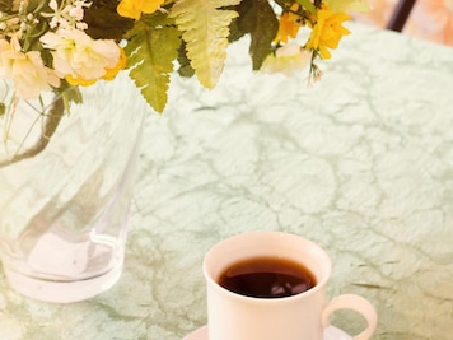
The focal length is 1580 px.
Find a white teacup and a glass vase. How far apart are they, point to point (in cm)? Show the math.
White teacup: pixel (272, 331), depth ≈ 102.6 cm
Glass vase: pixel (62, 190), depth ≈ 118.8 cm
Offset across the image ≈ 16.9 cm
Depth offset = 118.8 − 102.6 = 16.2 cm
Total distance = √(offset across the image² + depth offset²) = √(16.9² + 16.2²) = 23.4 cm
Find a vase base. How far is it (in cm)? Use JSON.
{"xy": [65, 265], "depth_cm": 119.8}
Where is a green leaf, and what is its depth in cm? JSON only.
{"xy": [206, 29], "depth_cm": 100.9}
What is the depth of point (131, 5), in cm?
101.5
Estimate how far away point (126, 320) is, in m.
1.16
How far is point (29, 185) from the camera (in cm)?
117.9
